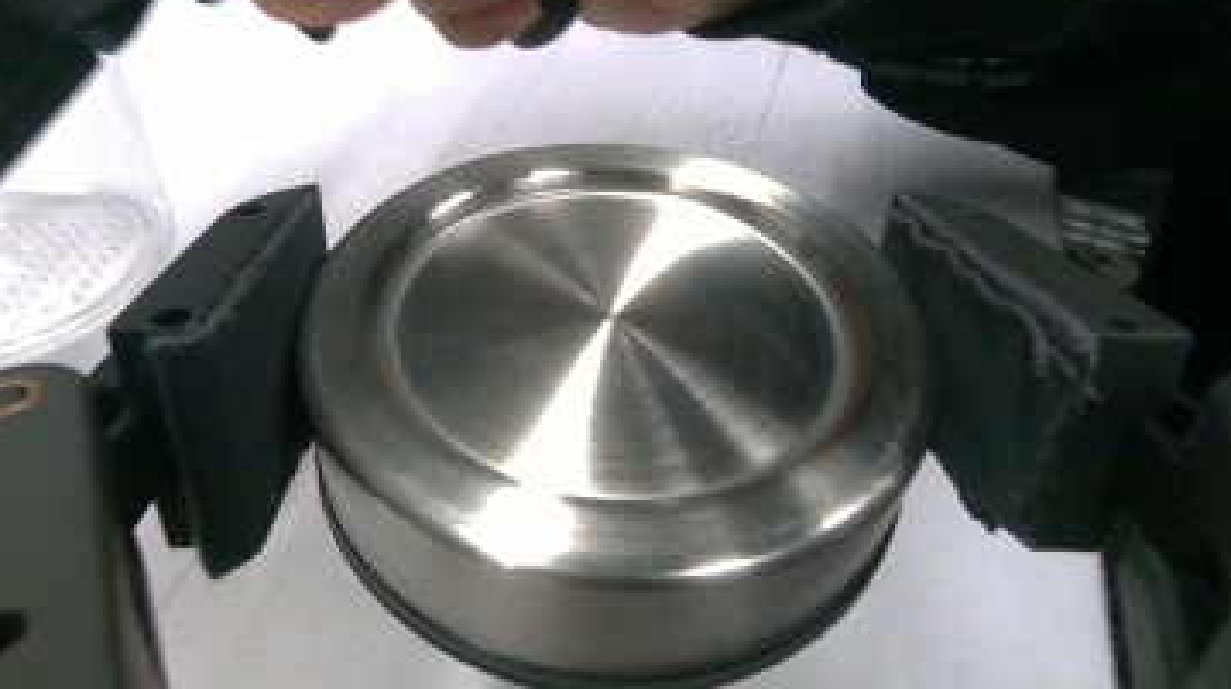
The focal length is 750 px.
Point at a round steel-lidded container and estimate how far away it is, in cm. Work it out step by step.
Position in the image: (612, 347)
Opposite edges: (317, 421), (924, 421)
Span in pixels = 924 - 317 = 607 px
Physical span ≈ 6.6 cm
Distance from the camera = focal length * physical span / span in pixels = 750 * 6.6 / 607 = 8.2 cm
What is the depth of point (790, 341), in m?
0.09
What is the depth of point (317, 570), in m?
0.17
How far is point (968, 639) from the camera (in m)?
0.17
